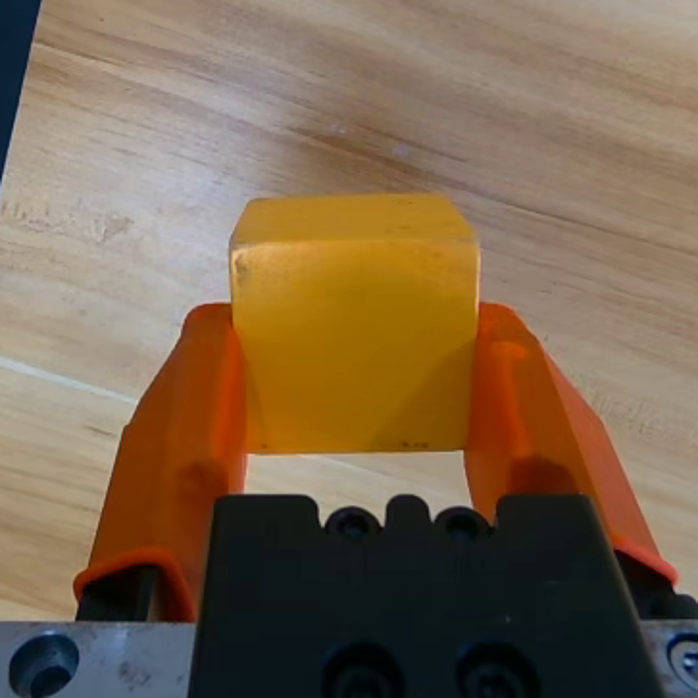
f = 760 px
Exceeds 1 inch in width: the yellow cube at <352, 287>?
yes
